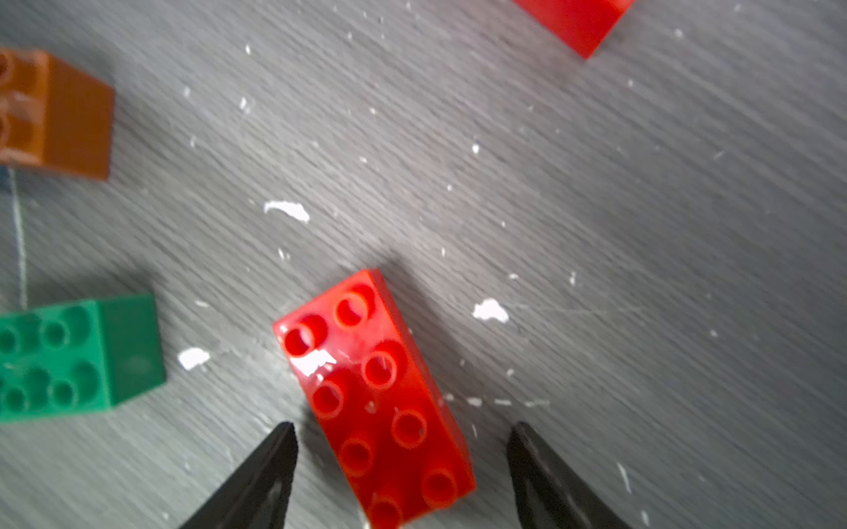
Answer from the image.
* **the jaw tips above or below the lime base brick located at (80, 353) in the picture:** below
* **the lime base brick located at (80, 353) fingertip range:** 101 millimeters
